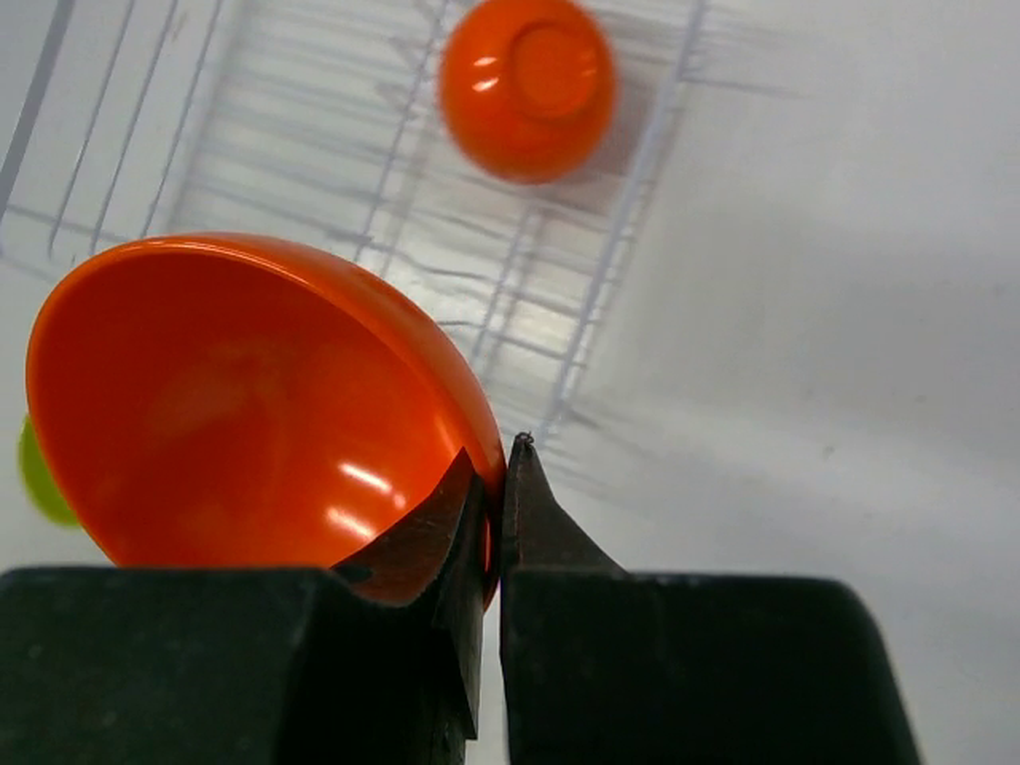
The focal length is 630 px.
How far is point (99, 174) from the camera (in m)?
0.53
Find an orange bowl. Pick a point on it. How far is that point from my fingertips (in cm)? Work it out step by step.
Where the fingertips would meet: pixel (500, 457), depth ≈ 14.9 cm
Orange bowl: pixel (246, 402), depth ≈ 17.7 cm
Ahead = object depth − fingertip depth = 17.7 − 14.9 = 2.8 cm
Right of the fingertips ≈ -7.3 cm
Down from the fingertips ≈ -1.2 cm
Total distance = √(ahead² + right² + down²) = √(2.8² + (-7.3)² + (-1.2)²) = 7.9 cm
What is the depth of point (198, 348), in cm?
16.2
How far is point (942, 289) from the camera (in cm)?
36.8
